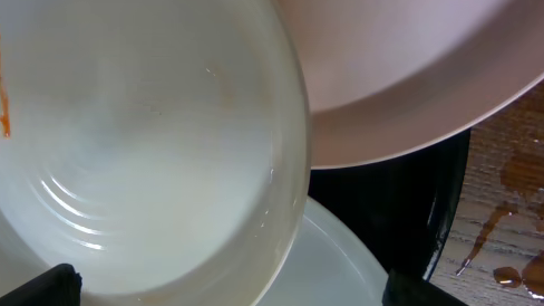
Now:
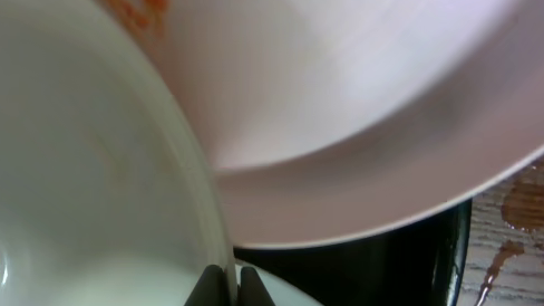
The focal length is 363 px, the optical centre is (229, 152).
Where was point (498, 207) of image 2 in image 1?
[498, 171]
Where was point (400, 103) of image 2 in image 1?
[416, 70]
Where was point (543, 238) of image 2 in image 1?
[535, 202]
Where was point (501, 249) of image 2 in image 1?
[497, 208]
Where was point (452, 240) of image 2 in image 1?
[448, 185]
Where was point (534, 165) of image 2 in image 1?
[535, 138]
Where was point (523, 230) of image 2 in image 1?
[518, 193]
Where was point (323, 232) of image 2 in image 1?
[342, 162]
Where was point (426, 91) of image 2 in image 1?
[437, 61]
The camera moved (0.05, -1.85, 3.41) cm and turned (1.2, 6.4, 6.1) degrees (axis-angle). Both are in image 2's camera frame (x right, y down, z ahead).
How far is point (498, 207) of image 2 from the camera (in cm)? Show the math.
Same point in image 1: (498, 171)
Lens distortion: small
With the camera's turn undone = (498, 171) rotated by (-1.2, -6.4, -6.1) degrees = (441, 152)
Parallax in x = 441 - 498 = -57 px
Pixels from centre = 441 - 229 = 212 px
Depth = (focal length × move right - pixels from centre × move ahead) / parallax = (363 × 0.05 - 212 × 3.41) / (-57) = (18.15 - 722.92) / (-57) = -704.77 / (-57) = 12.4 cm
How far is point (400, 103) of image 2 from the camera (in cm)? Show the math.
Same point in image 1: (416, 70)
Lens distortion: small
With the camera's turn undone = (416, 70) rotated by (-1.2, -6.4, -6.1) degrees = (358, 65)
Parallax in x = 358 - 400 = -42 px
Pixels from centre = 358 - 229 = 129 px
Depth = (focal length × move right - pixels from centre × move ahead) / parallax = (363 × 0.05 - 129 × 3.41) / (-42) = (18.15 - 439.89) / (-42) = -421.74 / (-42) = 10.0 cm
